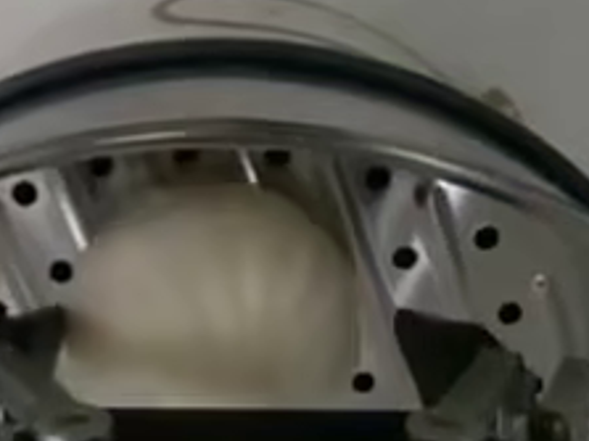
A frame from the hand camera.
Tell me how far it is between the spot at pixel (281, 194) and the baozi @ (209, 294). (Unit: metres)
0.035 meters
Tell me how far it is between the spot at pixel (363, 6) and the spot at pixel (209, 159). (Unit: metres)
0.153 meters
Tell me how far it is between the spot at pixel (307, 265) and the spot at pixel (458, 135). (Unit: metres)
0.079 meters
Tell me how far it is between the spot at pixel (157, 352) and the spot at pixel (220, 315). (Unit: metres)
0.019 meters
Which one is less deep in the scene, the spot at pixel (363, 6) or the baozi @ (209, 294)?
the baozi @ (209, 294)
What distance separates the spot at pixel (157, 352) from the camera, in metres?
0.231 meters
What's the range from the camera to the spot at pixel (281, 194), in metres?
0.246 meters
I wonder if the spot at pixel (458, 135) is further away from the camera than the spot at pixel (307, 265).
nope
